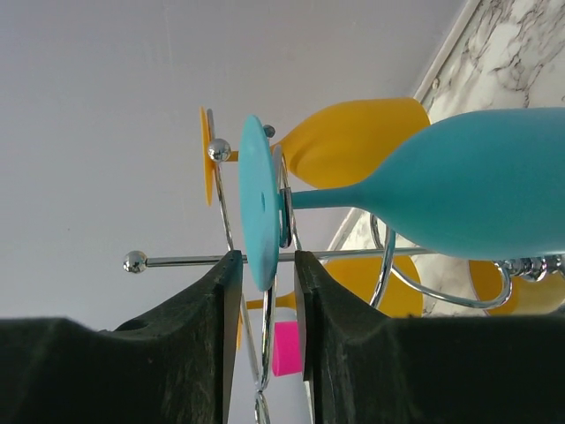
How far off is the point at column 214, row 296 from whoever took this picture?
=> 9.3 cm
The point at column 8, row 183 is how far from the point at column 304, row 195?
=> 51.3 cm
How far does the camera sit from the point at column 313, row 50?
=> 38.3 cm
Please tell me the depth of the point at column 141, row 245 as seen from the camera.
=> 65.8 cm
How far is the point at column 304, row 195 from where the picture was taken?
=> 15.0 cm
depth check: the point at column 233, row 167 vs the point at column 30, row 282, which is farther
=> the point at column 30, row 282
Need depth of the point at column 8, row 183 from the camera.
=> 47.8 cm
